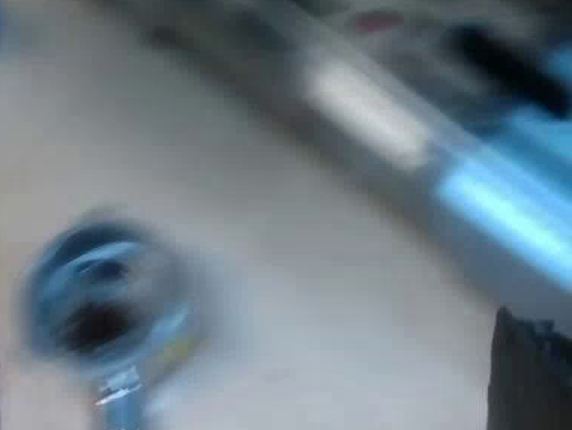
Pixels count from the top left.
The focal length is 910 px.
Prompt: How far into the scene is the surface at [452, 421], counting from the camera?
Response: 34.9 centimeters

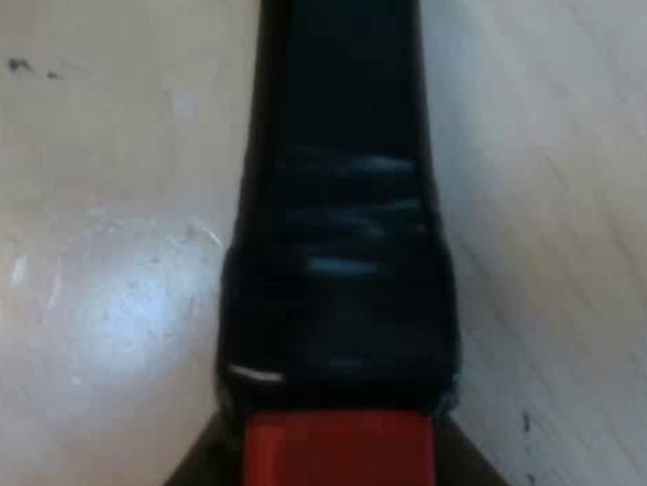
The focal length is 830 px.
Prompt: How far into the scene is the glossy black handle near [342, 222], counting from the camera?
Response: 9.8 centimeters

